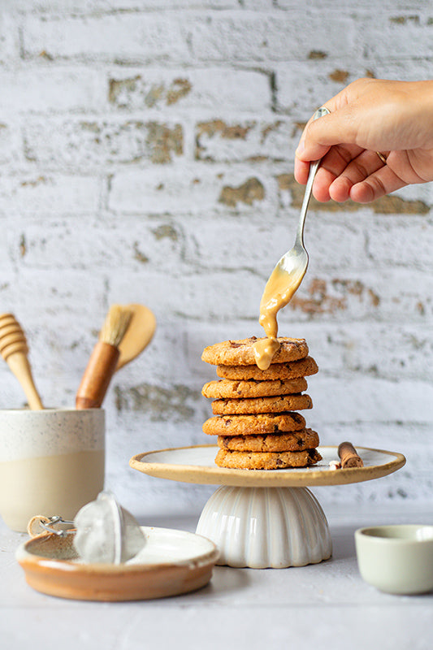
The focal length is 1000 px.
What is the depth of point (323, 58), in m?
0.810
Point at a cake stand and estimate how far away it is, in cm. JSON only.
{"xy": [266, 503], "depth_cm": 61.2}
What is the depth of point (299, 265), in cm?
65.3
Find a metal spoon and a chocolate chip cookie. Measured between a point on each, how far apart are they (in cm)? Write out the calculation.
Metal spoon: at (288, 262), depth ≈ 65.9 cm
Chocolate chip cookie: at (248, 352), depth ≈ 61.8 cm
Offset across the image ≈ 6.4 cm
Depth offset = 65.9 − 61.8 = 4.1 cm
Straight-line distance = √(offset across the image² + depth offset²) = √(6.4² + 4.1²) = 7.6 cm
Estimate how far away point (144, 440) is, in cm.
81.2
